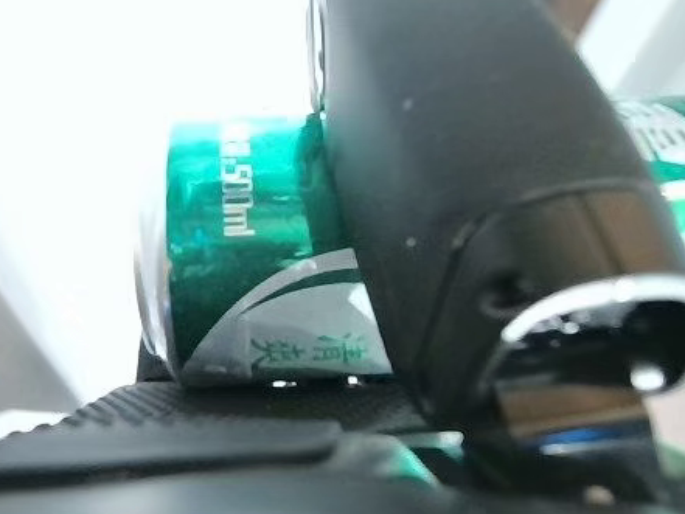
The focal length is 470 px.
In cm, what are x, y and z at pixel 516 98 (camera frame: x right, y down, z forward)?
(1.9, -1.7, 5.4)

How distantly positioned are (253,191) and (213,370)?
0.100 ft

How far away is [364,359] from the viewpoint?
79 millimetres

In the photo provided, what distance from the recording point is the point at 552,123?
2.08 inches

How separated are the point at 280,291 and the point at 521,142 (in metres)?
0.040

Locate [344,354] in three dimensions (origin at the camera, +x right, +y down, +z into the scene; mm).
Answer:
(0, 16, 79)

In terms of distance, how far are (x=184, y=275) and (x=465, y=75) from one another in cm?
4.8

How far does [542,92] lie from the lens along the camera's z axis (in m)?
0.055

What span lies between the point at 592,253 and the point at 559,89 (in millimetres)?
19

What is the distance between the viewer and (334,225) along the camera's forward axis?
0.075m

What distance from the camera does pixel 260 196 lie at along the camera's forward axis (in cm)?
7.5

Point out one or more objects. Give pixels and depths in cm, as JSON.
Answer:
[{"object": "can", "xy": [241, 261], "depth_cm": 7.3}]

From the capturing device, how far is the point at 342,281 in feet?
0.246

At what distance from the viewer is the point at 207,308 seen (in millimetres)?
73

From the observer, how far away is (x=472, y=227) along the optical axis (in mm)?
50

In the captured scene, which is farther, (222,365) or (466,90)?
(222,365)
